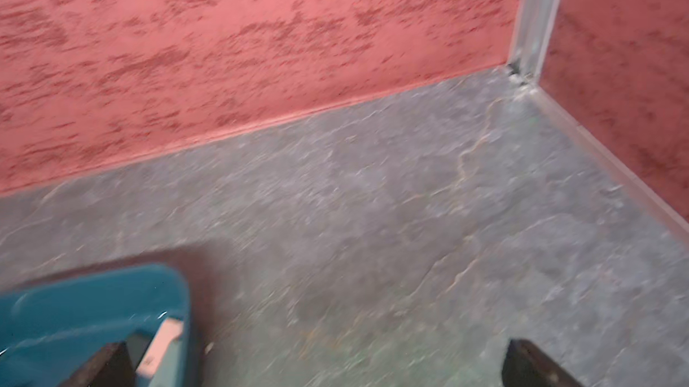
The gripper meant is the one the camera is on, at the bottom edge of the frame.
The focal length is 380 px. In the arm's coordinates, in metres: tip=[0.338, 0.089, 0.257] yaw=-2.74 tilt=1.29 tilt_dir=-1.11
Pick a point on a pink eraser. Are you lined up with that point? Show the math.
Pink eraser: at (170, 332)
Spot straight below the gripper: below the picture
Error right in the picture ≈ -0.184 m
Error up in the picture ≈ 0.116 m
Picture right, in the arm's axes = (cos(yaw), sin(yaw)) = (cos(-2.74), sin(-2.74)) = (-0.920, -0.391)
Picture up, in the arm's axes = (-sin(yaw), cos(yaw)) = (0.391, -0.920)
Move = error right × picture right + error up × picture up = -0.184 × (-0.920, -0.391) + 0.116 × (0.391, -0.920) = (0.215, -0.035) m
Goal = tip + move = (0.338, 0.089) + (0.215, -0.035) = (0.553, 0.054) m
Distance to move = √(0.215² + (-0.035)²) = 0.218 m
Lined up (within 0.02 m)? 0.218 ≥ 0.02, so no
